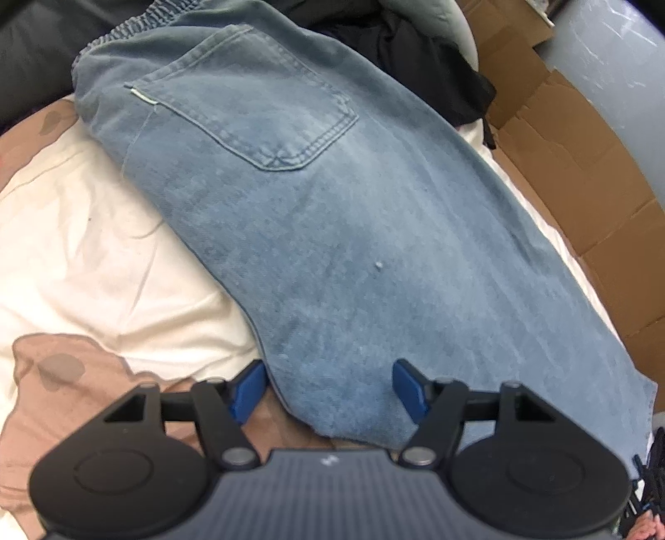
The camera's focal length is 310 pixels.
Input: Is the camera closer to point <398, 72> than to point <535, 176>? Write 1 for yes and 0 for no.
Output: 1
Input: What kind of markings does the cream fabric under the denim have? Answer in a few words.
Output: Large brown patches with darker spots
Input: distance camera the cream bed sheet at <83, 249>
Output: 13.5 centimeters
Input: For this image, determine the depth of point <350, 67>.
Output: 24.0 centimeters
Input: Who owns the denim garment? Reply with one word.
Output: Unknown
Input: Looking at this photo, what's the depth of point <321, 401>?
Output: 14.6 centimeters
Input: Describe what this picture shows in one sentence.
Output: A pair of blue denim pants or shorts with an elastic waistband lies on a cream and brown patterned sheet, with a black gripper with blue-tipped fingers in front and cardboard off to the right.
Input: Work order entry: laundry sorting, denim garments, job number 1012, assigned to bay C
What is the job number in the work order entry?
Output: The job number is 1012.
